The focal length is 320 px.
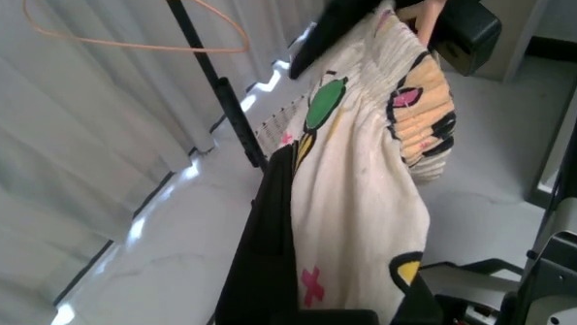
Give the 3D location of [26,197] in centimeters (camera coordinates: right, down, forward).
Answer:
(-89.4, 11.9, 104.9)

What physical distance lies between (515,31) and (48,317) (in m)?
2.167

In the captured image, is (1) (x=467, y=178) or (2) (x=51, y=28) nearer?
(2) (x=51, y=28)

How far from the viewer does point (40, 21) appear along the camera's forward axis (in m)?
0.884

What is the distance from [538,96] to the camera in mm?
1405

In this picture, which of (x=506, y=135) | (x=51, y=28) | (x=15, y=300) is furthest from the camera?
(x=506, y=135)

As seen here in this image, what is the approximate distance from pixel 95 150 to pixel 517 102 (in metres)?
1.779

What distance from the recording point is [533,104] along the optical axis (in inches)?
54.54

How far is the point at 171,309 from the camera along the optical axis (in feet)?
3.808

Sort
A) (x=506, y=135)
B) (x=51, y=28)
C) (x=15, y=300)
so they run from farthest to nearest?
(x=506, y=135) > (x=15, y=300) > (x=51, y=28)

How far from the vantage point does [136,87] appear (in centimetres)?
121.2

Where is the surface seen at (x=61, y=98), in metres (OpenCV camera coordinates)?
(-0.778, -0.219, 1.061)

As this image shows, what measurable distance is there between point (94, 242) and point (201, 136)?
0.637 m

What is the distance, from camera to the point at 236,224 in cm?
131.6

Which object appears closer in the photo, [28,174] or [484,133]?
[28,174]

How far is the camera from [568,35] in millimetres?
1430

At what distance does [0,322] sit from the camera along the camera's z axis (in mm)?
1064

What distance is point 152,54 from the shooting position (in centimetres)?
117.5

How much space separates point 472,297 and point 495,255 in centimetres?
38.4

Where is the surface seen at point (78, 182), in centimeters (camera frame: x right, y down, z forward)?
(-81.4, 7.9, 119.6)

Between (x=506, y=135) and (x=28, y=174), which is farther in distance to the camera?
(x=506, y=135)

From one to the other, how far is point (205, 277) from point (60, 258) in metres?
0.593

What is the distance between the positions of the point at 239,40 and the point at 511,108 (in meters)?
1.249
